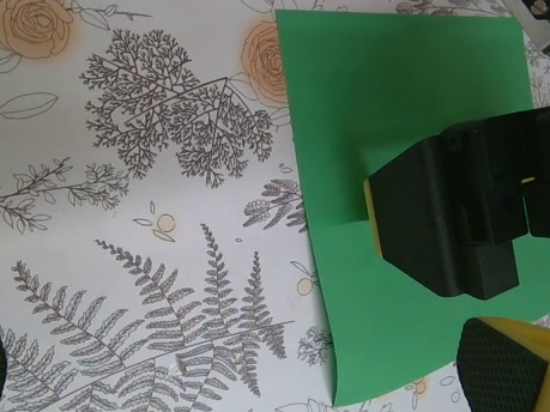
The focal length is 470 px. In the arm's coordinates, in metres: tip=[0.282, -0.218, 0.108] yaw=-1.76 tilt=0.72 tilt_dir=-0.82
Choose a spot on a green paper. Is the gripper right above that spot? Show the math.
Green paper: pixel (375, 82)
Going straight down, the gripper lands at: (115, 284)
Gap right in the image ≈ 0.134 m
Gap up in the image ≈ 0.094 m
Image right, in the arm's axes = (cos(yaw), sin(yaw)) = (cos(-1.76), sin(-1.76)) = (-0.188, -0.982)
Image up, in the arm's axes = (-sin(yaw), cos(yaw)) = (0.982, -0.188)
Move = gap right × image right + gap up × image up = 0.134 × (-0.188, -0.982) + 0.094 × (0.982, -0.188) = (0.067, -0.149) m
Target = tip + move = (0.282, -0.218) + (0.067, -0.149) = (0.349, -0.367) m
Length of the move = √(0.067² + (-0.149)²) = 0.163 m
Lined up (within 0.02 m)? 0.163 ≥ 0.02, so no
